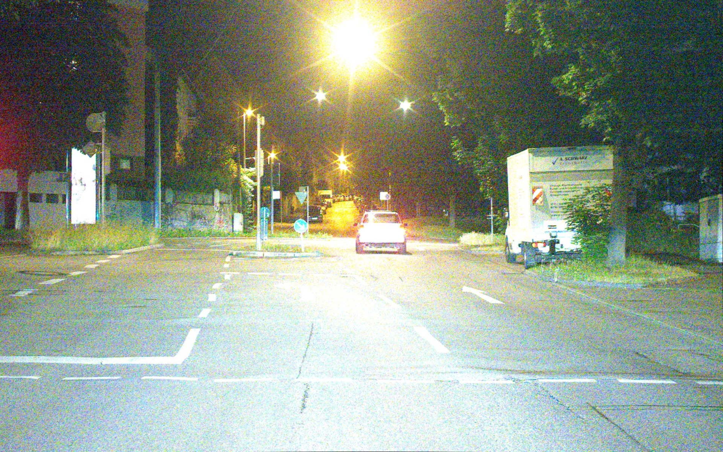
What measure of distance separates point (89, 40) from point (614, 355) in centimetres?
4046

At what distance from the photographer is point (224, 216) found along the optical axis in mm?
72791

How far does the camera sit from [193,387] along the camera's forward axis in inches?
435

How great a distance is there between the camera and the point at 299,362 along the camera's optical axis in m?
12.9

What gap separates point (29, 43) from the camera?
49.5 m

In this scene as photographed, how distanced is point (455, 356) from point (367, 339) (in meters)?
1.87

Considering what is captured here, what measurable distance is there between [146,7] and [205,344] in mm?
60907

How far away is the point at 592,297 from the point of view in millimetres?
23241

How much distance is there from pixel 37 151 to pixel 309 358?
1578 inches

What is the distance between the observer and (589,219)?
95.7 ft

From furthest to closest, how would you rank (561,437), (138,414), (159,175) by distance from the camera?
(159,175), (138,414), (561,437)

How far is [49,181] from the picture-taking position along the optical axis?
6313cm

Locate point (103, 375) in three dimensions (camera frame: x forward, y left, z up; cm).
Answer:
(1190, 236, -141)

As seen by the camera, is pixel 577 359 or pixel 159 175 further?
pixel 159 175

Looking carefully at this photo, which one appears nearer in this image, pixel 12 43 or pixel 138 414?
pixel 138 414

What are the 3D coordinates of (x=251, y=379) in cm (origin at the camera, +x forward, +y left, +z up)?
(1179, 99, -143)

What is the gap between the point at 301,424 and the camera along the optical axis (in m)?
9.14

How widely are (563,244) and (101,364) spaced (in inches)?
809

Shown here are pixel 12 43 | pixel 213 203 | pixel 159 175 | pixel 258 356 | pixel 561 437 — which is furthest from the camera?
pixel 159 175

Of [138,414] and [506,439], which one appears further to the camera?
[138,414]

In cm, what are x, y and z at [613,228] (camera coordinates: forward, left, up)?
(2906, -573, -15)

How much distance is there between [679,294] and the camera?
2318 cm

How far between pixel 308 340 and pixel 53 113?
3547cm
